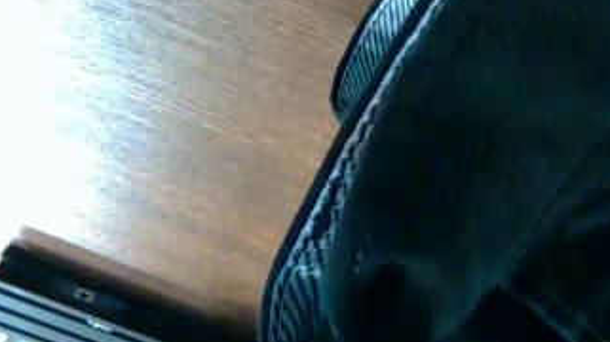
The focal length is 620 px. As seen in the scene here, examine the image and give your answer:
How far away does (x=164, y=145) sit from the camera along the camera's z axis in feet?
0.847

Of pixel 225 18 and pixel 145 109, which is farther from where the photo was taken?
pixel 145 109

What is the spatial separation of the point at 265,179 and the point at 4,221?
0.157 metres

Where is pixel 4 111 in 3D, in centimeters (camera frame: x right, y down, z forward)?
(-12.4, -2.6, 27.1)

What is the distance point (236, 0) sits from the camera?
19.9cm

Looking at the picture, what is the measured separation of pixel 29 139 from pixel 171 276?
9.8 cm

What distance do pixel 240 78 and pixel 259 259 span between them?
10.6 centimetres

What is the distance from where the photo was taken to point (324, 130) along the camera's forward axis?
228 millimetres

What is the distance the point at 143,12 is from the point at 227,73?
0.113 ft

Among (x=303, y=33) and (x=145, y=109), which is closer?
(x=303, y=33)

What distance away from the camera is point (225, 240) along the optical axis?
295 millimetres

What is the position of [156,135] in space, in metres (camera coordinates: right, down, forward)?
(-0.059, -0.015, 0.256)

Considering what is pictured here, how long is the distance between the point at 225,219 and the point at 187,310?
0.090 m

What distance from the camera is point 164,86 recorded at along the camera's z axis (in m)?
0.235

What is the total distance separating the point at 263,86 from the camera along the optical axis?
0.222m

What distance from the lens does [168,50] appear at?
0.728 feet

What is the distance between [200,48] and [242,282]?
0.139 m

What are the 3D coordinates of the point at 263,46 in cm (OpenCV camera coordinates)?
(-1.4, -4.2, 20.9)

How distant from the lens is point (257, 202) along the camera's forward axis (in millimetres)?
268

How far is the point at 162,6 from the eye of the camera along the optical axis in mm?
209
